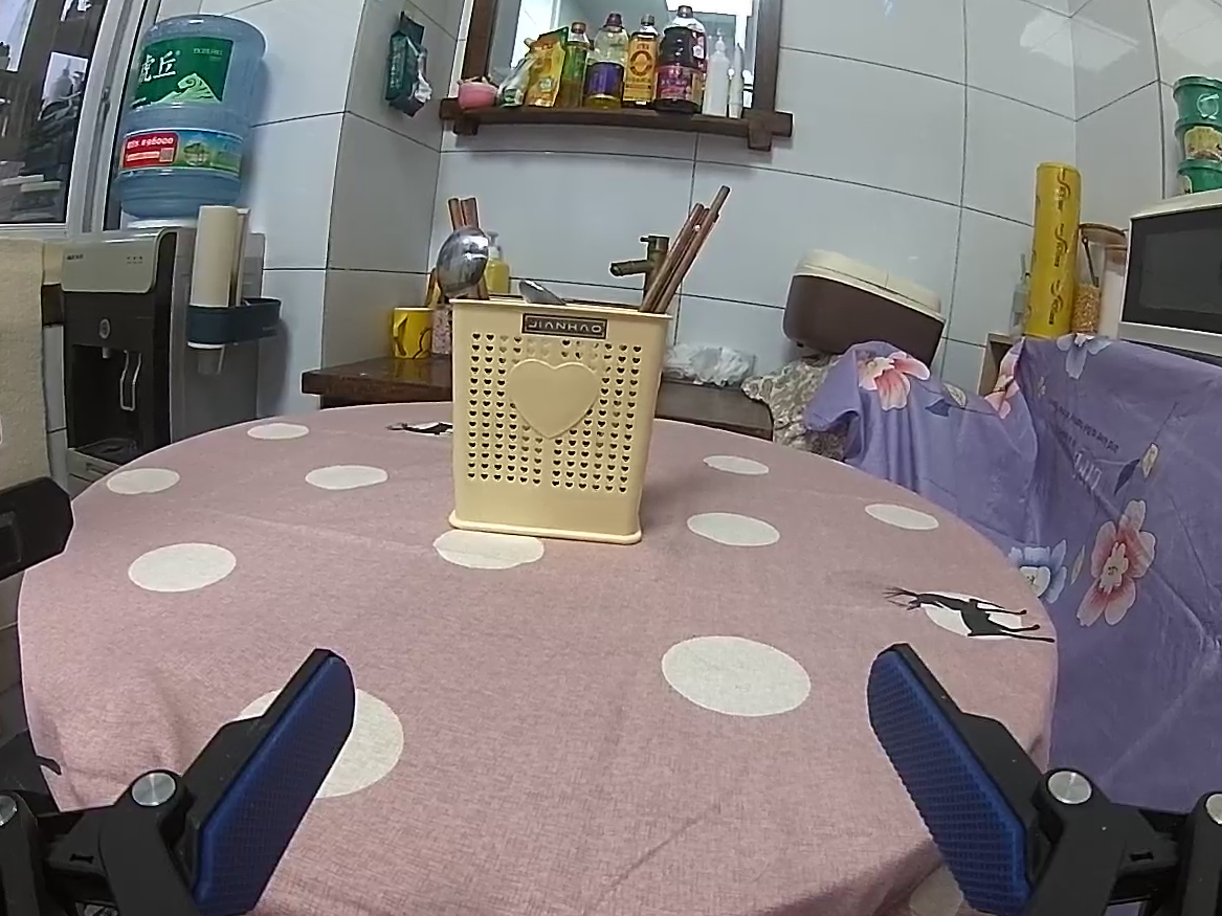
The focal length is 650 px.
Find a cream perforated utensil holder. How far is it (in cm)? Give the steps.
Position in the image: (553, 391)
Opposite edges: (453, 410), (651, 428)
Size in pixels = √((651 - 453)² + (428 - 410)²) = 199 px
Real size ≈ 13.0 cm
Depth = focal length · real size / size in pixels = 650 · 13.0 / 199 = 42.5 cm
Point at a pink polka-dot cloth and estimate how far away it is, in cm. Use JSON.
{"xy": [611, 853], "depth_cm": 18.0}
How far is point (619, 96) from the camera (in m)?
1.179
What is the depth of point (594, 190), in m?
1.315
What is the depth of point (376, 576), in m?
0.352
